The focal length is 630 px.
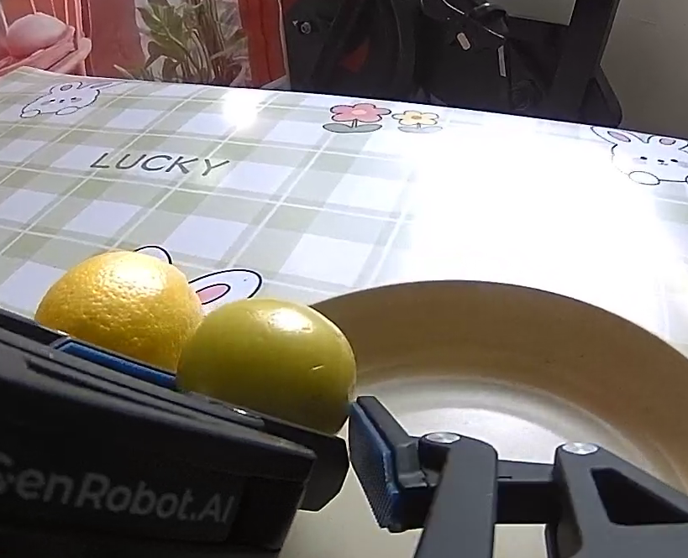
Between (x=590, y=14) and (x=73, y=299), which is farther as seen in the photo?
(x=590, y=14)

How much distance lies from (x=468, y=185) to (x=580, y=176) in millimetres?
67

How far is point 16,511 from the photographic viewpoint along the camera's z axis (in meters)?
0.047

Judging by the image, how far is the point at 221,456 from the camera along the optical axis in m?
0.067

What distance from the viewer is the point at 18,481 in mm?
46

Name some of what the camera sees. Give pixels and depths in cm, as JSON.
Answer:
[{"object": "plate", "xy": [517, 294], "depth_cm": 21.4}, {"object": "yellow citrus", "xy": [121, 310], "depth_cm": 18.4}, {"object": "green fruit", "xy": [265, 362], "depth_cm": 13.4}]

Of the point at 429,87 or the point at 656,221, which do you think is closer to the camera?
the point at 656,221

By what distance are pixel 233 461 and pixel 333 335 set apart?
0.257ft

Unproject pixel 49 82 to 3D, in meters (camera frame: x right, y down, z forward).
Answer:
(-0.270, -0.183, 0.517)

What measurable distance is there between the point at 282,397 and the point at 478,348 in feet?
0.335

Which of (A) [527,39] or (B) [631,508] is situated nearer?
(B) [631,508]

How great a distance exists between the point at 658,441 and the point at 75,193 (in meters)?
0.322

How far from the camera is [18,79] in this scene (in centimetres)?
53.2

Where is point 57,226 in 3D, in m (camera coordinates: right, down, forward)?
(-0.153, -0.028, 0.313)

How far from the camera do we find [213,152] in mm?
372

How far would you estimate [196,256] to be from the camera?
288 millimetres

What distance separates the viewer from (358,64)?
46.75 inches

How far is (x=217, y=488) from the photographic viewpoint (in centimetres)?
6.8
